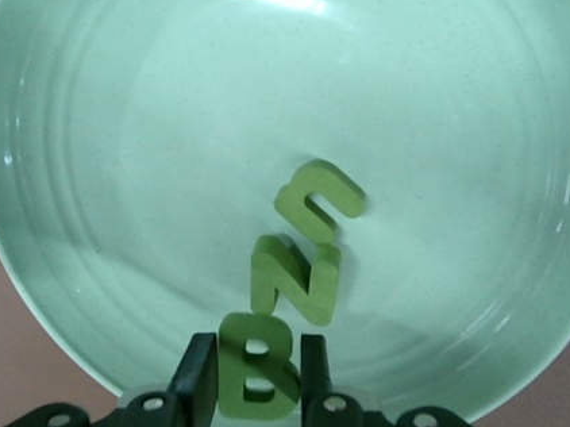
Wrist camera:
Query: Which sits further from the lens, the point at (534, 39) or the point at (404, 318)?
Result: the point at (404, 318)
Query: Where along the depth axis is the point at (513, 112), counting from the camera? Roughly is fine.
Result: 15 cm
Query: depth from camera for the point at (34, 22)
Roughly is fine.
Result: 16 cm
Query: depth of the point at (130, 88)
Roughly is fine.
Result: 17 cm
